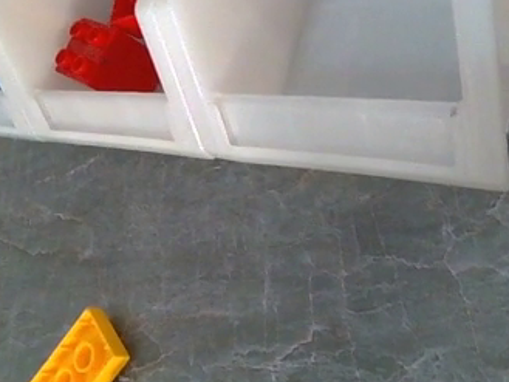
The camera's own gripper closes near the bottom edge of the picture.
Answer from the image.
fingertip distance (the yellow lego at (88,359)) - 8.6 in.
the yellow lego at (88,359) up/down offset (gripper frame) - Down by 5.5 in.
